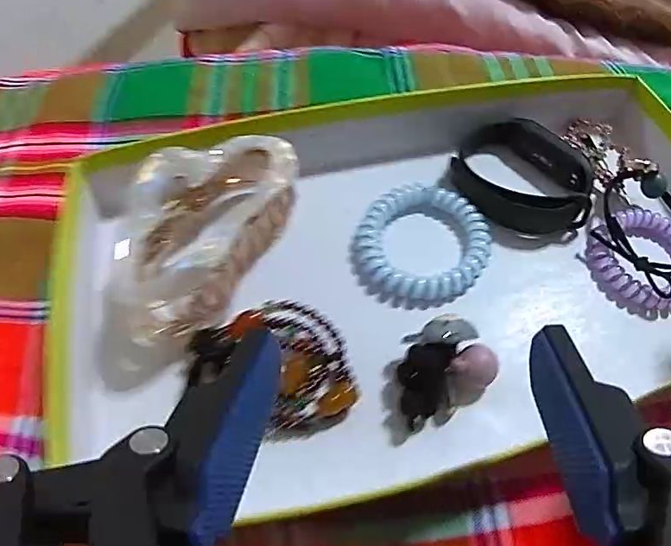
Check whether point column 338, row 11 lies at a greater depth than point column 167, row 151.
1) No 2) Yes
Answer:
2
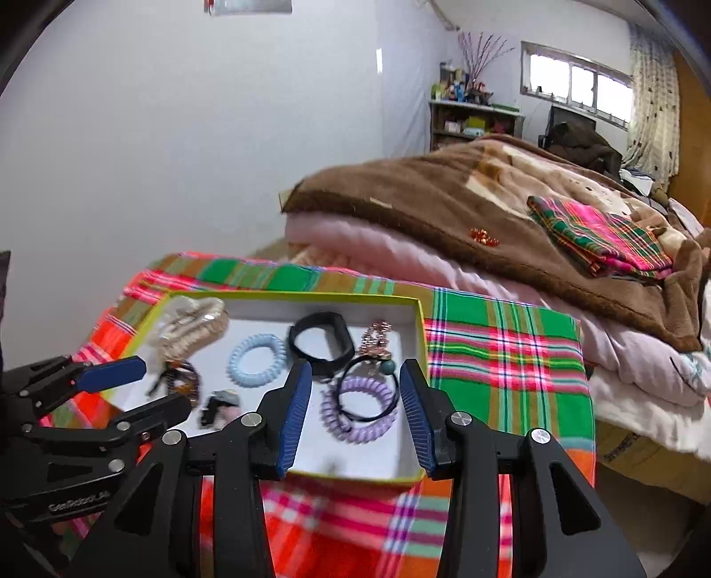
Check whether point column 321, row 105 lies at a greater depth than point column 428, row 258.
1) Yes 2) No
Answer:
1
